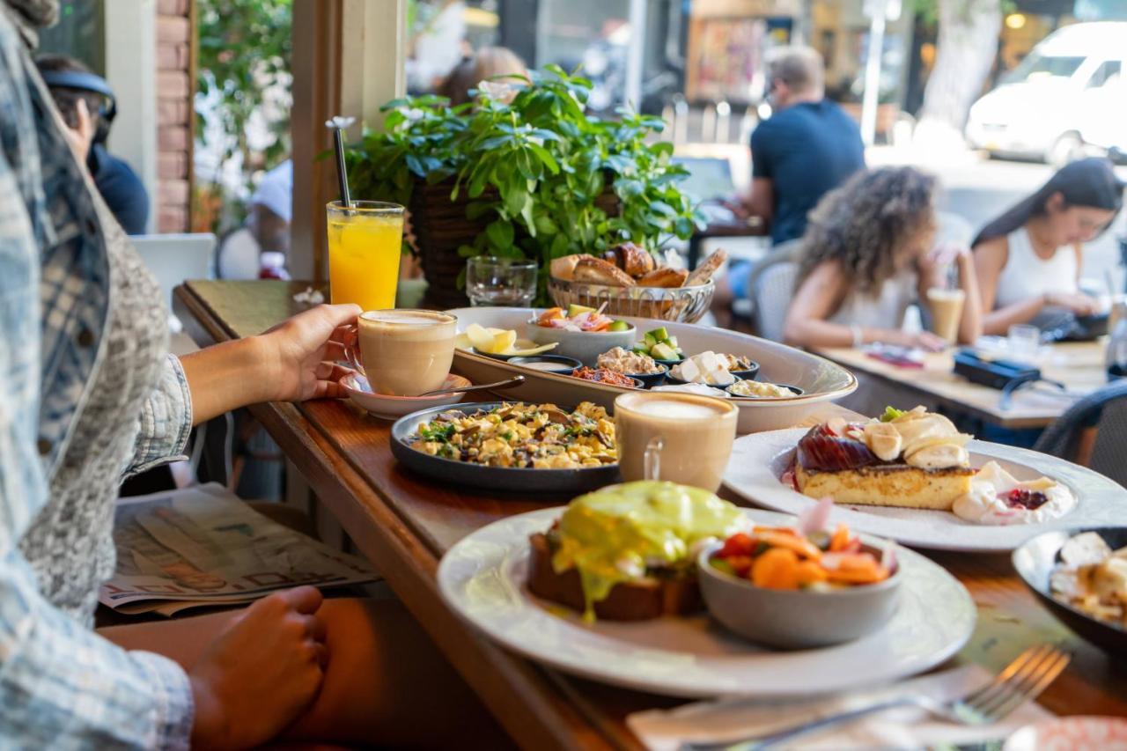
Q: Estimate the extra distance from the camera to the folded newspaper @ column 213, row 554 compared with the paper napkin @ column 840, row 736. Measure in millimeters.
A: 678
Q: how far away is the point at column 684, row 584 from the camera in this shot
Measure in millimeters.
A: 1021
Q: What's the distance to the black ceramic plate @ column 490, row 474 from the camera position (millimeters)?
A: 1217
Q: Is the white dinner plate @ column 691, row 639 more in the foreground than the point at column 335, row 642?
A: Yes.
